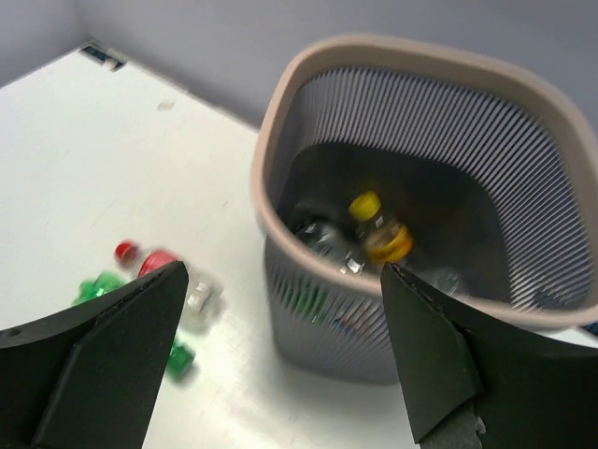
- Which has more distance from the camera: the spot at (165, 235) or the spot at (37, 58)?
= spot at (37, 58)
- Depth of the spot at (501, 333) from the viewer in cm?
= 8
- Which one is more distant from the lens: the spot at (391, 193) or the spot at (44, 157)?
= spot at (44, 157)
- Of the spot at (361, 321) and the spot at (473, 138), which one is farther from the camera?
= spot at (473, 138)
